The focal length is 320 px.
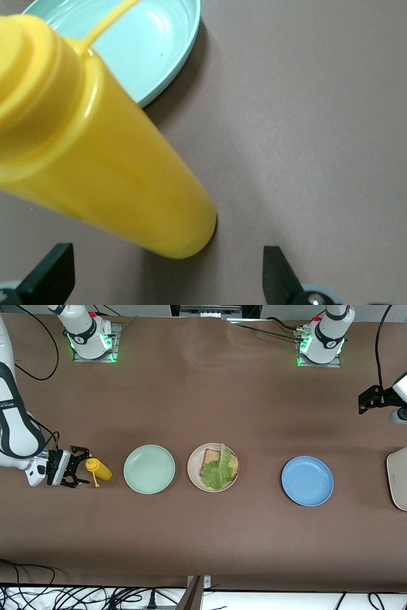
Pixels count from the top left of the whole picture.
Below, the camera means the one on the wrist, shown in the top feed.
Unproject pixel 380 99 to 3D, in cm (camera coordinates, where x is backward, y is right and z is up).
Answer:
(-20.5, 11.2, 3.4)

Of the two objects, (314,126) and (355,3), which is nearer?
(314,126)

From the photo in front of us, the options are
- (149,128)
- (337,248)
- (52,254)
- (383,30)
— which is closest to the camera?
(149,128)

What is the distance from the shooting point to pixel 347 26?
0.235 metres

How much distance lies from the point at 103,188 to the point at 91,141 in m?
0.019

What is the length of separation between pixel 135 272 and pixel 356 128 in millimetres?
161

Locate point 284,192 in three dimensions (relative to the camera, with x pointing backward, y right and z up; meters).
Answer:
(-0.195, 0.048, -0.023)

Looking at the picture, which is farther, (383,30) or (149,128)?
(383,30)

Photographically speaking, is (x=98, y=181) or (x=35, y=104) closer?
(x=35, y=104)

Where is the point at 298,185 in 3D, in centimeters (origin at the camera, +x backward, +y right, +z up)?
(-19.4, 5.6, -1.9)

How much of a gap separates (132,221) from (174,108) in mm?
135

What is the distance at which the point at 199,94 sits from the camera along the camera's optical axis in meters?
0.241

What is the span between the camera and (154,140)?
0.114 m

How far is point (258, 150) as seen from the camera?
21.0cm

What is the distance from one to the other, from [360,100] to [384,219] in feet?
0.251

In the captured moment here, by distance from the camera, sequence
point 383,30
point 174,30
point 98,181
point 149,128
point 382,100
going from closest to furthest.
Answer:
point 98,181
point 149,128
point 382,100
point 383,30
point 174,30

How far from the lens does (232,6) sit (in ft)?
0.896

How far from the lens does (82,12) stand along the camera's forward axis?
1.023 ft

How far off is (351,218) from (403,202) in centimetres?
2.8

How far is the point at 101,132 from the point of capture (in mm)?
83

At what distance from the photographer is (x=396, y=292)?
16.1cm

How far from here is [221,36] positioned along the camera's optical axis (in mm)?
261

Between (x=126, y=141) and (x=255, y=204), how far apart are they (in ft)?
0.391
